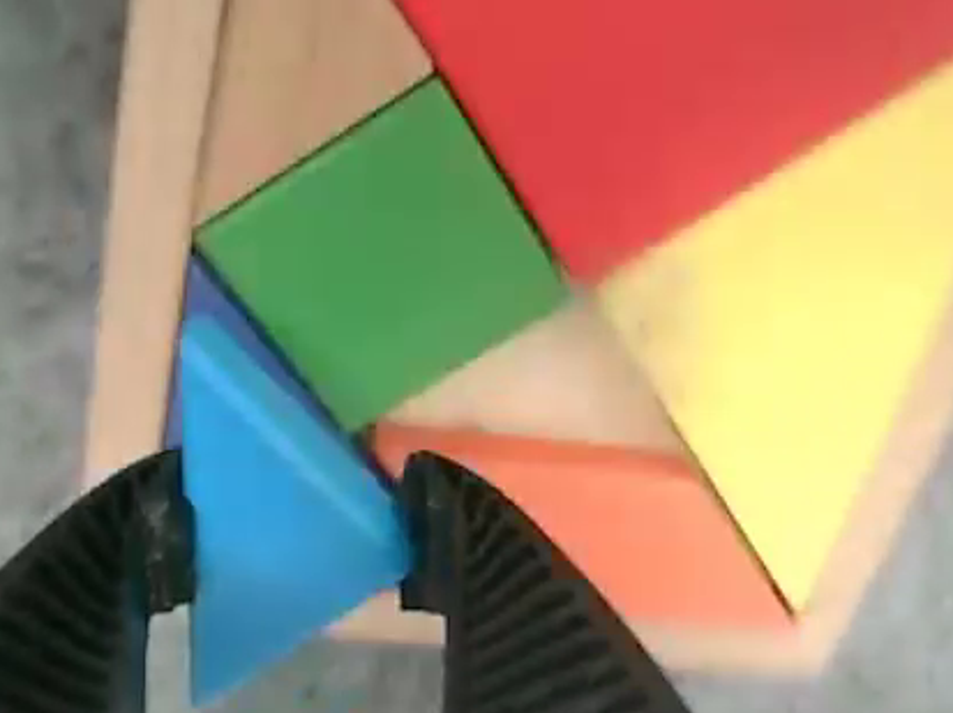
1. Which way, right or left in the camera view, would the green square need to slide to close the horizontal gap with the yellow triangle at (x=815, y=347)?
right
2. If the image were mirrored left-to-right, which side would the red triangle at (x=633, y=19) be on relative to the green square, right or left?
left
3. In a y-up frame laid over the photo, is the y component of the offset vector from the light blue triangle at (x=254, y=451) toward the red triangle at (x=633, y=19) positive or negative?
positive
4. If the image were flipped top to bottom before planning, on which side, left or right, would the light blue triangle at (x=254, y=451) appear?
left
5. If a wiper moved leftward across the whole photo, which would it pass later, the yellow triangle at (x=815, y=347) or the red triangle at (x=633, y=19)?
the red triangle
